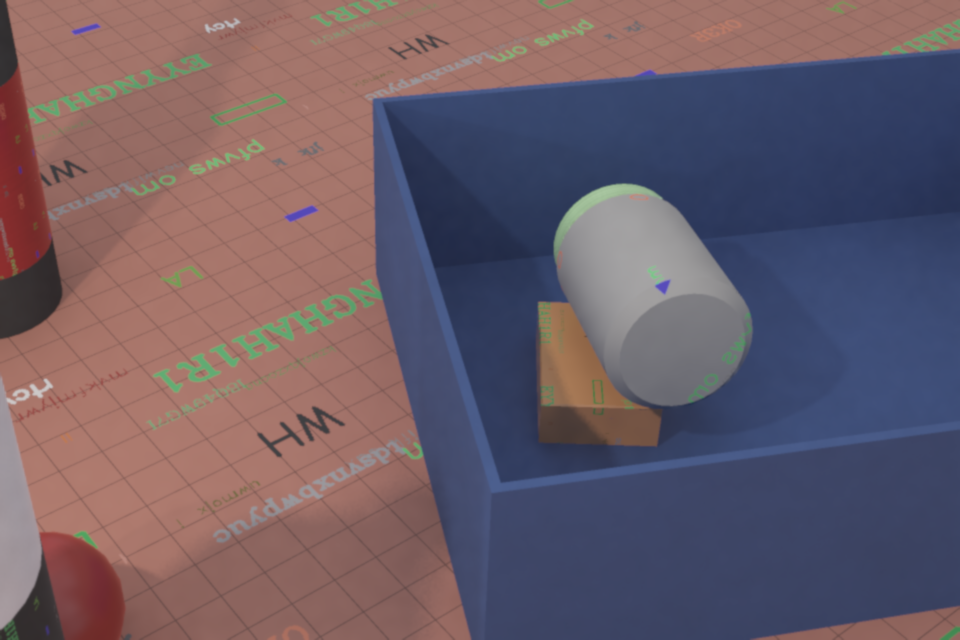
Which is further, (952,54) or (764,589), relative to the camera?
(952,54)

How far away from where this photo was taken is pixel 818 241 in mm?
900

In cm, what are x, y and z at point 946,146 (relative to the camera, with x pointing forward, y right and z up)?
(89.2, 28.6, 10.6)

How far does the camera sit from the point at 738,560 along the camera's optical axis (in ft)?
2.05

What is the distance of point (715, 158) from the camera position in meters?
0.86

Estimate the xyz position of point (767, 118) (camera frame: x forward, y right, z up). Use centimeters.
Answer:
(85.0, 16.8, 11.8)

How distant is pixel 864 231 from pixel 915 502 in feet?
1.04

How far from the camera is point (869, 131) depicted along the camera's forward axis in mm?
872

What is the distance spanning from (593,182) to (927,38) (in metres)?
0.40

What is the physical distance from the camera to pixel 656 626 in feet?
2.11

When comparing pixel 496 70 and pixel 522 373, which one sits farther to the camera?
pixel 496 70

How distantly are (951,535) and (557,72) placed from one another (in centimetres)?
51.8

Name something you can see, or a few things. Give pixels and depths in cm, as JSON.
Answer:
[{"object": "jar", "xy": [650, 298], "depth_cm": 67.7}]

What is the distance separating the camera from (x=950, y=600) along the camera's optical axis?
67.8 centimetres

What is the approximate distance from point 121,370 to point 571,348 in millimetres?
245

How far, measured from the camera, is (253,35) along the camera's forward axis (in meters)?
1.09

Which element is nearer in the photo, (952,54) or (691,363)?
(691,363)

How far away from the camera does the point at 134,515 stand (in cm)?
71.1
